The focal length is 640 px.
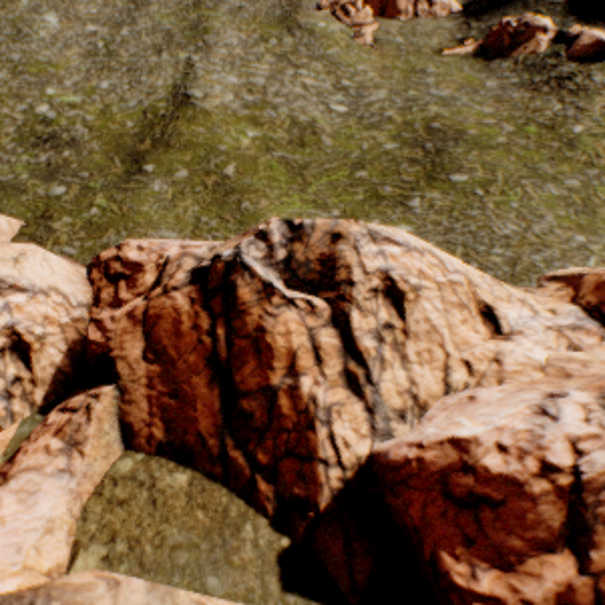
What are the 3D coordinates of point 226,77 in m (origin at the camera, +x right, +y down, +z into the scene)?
(-6.98, -19.79, 56.36)

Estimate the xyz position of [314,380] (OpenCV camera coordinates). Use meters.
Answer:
(0.30, 2.90, 24.08)

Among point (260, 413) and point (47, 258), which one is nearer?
point (260, 413)

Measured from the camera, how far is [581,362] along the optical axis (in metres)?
27.3

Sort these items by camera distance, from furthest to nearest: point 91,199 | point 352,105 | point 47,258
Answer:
point 352,105 > point 91,199 > point 47,258

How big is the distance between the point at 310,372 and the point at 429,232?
1724 cm

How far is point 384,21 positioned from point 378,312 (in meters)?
53.9

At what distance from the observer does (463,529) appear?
66.2 ft

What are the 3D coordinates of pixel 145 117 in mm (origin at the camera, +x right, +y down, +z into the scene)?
(-12884, -15001, 50943)

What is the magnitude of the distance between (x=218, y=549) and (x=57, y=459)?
23.2ft

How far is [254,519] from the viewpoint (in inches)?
888

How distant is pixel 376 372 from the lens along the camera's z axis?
25139 millimetres

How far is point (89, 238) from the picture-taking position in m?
38.1

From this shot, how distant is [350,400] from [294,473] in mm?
3435

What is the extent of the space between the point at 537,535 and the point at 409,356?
27.0 ft

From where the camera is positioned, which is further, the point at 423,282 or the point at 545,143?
the point at 545,143

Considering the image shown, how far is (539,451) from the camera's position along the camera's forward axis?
2044 centimetres

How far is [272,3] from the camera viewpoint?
69379mm

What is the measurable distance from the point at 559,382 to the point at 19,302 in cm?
2206

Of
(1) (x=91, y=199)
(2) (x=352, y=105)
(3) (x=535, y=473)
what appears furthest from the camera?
(2) (x=352, y=105)

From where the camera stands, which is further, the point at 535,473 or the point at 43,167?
the point at 43,167

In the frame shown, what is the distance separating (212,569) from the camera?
20850 millimetres

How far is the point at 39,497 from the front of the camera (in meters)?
22.2
